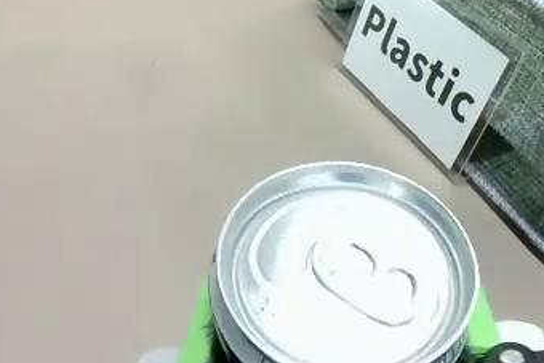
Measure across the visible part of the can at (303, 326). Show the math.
True size ≈ 4.8 cm
Edge pixels: (216, 326), (466, 326)
Apparent size = 466 − 216 = 250 px
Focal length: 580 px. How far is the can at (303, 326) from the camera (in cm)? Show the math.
Depth = focal length × true size / apparent size = 580 × 4.8 / 250 = 11.1 cm
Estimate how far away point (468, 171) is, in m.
0.311
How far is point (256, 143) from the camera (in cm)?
32.2
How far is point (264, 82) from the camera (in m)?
0.362
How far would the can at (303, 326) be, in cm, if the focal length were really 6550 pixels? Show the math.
Depth = focal length × true size / apparent size = 6550 × 4.8 / 250 = 125.8 cm
